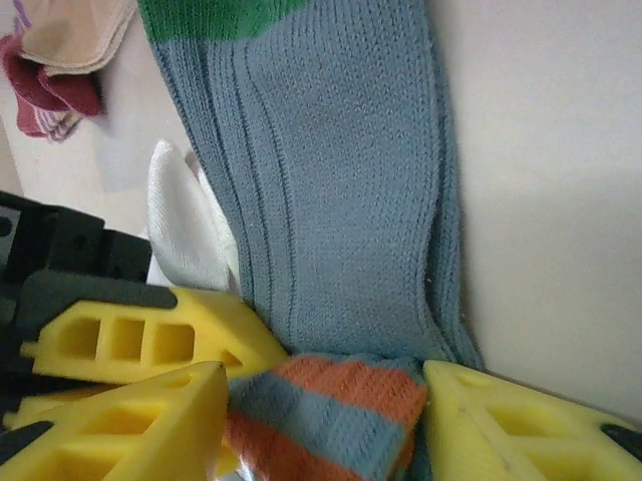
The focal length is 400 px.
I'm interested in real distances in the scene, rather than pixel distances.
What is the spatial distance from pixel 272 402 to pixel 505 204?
2.57 inches

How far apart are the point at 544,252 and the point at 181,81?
110 mm

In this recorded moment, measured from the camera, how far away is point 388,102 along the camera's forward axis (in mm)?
84

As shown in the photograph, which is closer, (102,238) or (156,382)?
(156,382)

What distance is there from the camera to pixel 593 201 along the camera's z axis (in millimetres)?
65

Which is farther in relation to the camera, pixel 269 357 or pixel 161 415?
pixel 269 357

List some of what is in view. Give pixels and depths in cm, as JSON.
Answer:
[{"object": "grey-blue ribbed sock", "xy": [331, 170], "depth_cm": 9.9}]

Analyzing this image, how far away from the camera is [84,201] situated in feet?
1.083

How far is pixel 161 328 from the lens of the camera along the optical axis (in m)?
0.105

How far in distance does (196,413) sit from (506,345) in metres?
0.065

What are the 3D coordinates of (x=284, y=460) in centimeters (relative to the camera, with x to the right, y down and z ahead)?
(-0.7, 4.5, 7.9)

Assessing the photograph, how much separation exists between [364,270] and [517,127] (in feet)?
0.146

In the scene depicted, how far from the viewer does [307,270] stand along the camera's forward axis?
11.0 cm

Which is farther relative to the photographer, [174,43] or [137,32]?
[137,32]

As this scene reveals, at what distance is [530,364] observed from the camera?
0.265 ft

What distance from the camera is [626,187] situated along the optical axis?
62 mm

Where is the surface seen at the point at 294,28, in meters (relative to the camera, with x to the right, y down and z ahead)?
(-0.006, -0.050, 0.092)

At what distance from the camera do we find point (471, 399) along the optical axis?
0.234 feet
